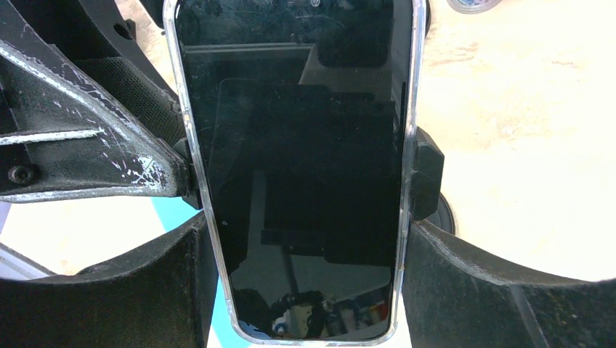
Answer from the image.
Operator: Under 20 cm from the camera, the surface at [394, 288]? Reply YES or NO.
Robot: YES
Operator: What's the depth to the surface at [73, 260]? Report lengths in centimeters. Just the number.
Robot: 47.5
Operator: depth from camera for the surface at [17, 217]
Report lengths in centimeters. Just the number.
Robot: 55.4
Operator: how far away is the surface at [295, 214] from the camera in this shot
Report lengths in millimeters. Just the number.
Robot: 112
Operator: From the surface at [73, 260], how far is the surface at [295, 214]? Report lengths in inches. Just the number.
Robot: 20.6
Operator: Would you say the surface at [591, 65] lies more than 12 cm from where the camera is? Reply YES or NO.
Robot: YES
